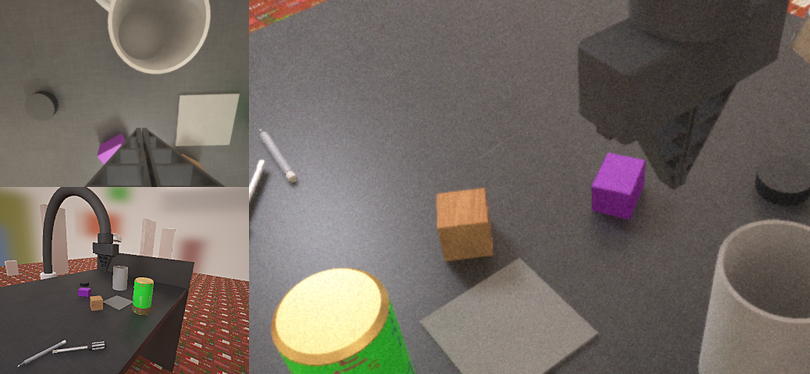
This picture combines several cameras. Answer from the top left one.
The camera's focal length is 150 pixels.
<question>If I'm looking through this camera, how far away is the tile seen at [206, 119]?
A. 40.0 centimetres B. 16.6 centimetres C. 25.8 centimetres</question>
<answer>C</answer>
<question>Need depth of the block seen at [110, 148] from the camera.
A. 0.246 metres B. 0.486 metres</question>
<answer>A</answer>
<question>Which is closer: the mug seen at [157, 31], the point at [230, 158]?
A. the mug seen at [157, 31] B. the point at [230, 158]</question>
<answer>A</answer>
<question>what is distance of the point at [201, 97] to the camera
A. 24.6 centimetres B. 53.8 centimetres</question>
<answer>A</answer>
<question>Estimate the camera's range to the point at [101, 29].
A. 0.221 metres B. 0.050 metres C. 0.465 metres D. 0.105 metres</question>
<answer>A</answer>
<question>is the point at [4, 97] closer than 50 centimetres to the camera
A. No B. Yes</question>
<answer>B</answer>
